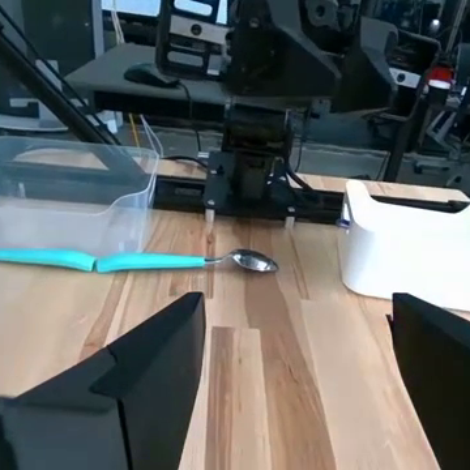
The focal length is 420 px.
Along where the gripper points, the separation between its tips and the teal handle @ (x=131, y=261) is 300 mm.
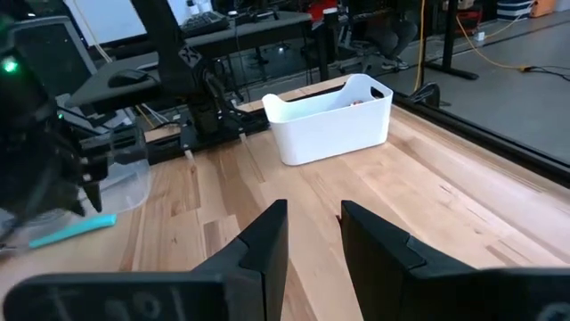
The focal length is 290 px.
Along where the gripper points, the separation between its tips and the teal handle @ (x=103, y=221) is 252 mm.
